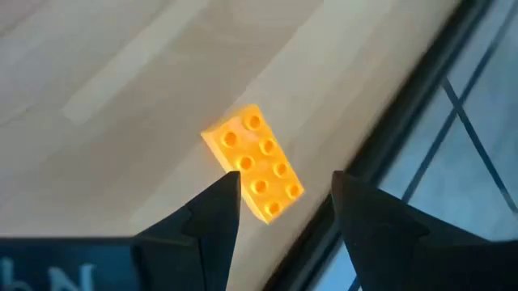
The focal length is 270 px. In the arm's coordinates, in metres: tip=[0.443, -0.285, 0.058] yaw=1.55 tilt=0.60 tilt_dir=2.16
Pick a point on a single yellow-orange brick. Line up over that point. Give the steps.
Single yellow-orange brick: pixel (252, 162)
Where the gripper would land: (224, 172)
Offset right in the image ≈ 0.010 m
Offset up in the image ≈ 0.008 m
Image right, in the arm's axes = (cos(yaw), sin(yaw)) = (cos(1.55), sin(1.55)) = (0.021, 1.000)
Image up, in the arm's axes = (-sin(yaw), cos(yaw)) = (-1.000, 0.021)
Move = offset right × image right + offset up × image up = 0.010 × (0.021, 1.000) + 0.008 × (-1.000, 0.021) = (-0.008, 0.010) m
New position = tip + move = (0.443, -0.285) + (-0.008, 0.010) = (0.435, -0.275) m
Distance to move = √((-0.008)² + 0.010²) = 0.013 m
Lined up before moving (within 0.02 m)? 0.013 < 0.02, so yes
